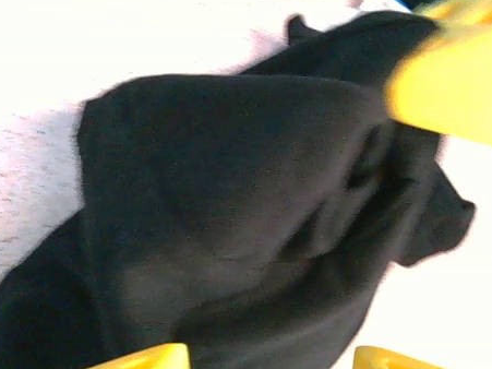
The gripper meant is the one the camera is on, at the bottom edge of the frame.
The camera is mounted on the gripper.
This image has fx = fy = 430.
**Question:** The black cloth seen at (255, 198): lateral and vertical shift needed to align the TCP in m?
**Answer:** Left 0.004 metres, then up 0.026 metres

**Question:** How far should the end effector advance along its axis to be level with the black cloth seen at (255, 198) in m?
**Answer:** Approx. 0.031 metres

